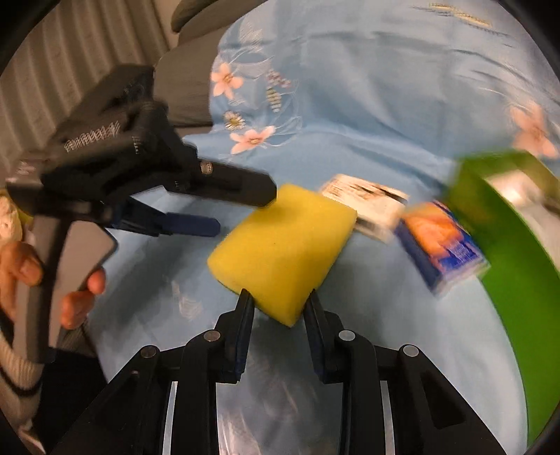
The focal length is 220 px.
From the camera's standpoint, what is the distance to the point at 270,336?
0.452 feet

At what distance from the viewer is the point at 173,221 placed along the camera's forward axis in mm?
169

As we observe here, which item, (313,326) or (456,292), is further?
(456,292)

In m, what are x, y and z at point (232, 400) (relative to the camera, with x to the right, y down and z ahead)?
(-0.030, 0.105, 0.109)

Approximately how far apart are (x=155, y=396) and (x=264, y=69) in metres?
0.501

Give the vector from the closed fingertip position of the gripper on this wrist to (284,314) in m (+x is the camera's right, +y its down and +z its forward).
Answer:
(0.002, 0.000, -0.030)

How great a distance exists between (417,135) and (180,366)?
0.368 meters

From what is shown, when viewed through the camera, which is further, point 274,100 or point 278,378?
point 274,100

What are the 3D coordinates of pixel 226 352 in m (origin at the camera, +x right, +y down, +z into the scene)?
(-0.020, 0.043, 0.072)

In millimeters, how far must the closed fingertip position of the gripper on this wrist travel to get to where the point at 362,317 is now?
59

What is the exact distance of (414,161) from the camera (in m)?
0.220

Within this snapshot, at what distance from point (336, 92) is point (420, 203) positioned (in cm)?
24.3

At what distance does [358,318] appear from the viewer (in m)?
0.132

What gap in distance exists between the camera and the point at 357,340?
0.231ft

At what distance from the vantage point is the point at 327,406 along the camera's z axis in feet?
0.318

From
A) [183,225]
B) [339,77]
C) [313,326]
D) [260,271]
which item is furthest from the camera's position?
[339,77]

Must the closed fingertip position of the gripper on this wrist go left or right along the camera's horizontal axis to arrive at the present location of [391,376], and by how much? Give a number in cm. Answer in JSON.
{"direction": "right", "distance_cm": 4.2}

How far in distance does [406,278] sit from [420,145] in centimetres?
23.9

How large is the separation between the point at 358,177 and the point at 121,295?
12.05 inches

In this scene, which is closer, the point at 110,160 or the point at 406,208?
the point at 110,160

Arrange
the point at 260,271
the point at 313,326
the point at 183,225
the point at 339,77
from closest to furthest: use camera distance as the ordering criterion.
the point at 313,326
the point at 260,271
the point at 183,225
the point at 339,77

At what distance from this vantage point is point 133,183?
0.073 metres

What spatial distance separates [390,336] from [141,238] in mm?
294

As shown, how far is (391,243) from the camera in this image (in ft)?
0.547

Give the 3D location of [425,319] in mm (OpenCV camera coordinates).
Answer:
(102, 56, 117)

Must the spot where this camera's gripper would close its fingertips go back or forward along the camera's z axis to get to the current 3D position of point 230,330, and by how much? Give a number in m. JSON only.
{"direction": "back", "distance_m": 0.046}

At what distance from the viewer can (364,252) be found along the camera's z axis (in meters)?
0.168
